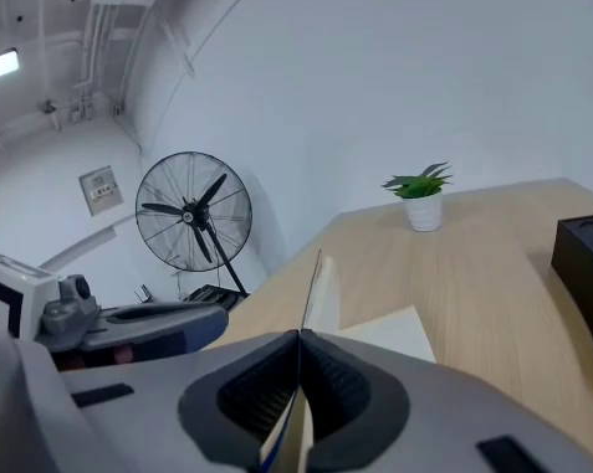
### So how far is the spot at pixel <225, 287> from the spot at pixel <152, 93>, in inches? Return JSON.
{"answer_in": 90.9}

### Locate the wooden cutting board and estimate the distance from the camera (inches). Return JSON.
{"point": null, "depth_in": null}

### Point to a white pot, then give the depth in inches. Return JSON.
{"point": [423, 196], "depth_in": 16.0}

### Check whether the distance from the camera to the spot at pixel <235, 309> is below 12 inches. Return JSON.
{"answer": false}

### what is distance between the black pedestal fan located at <195, 207> and the spot at pixel <379, 301>
In inches, please. Return JSON.
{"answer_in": 43.1}

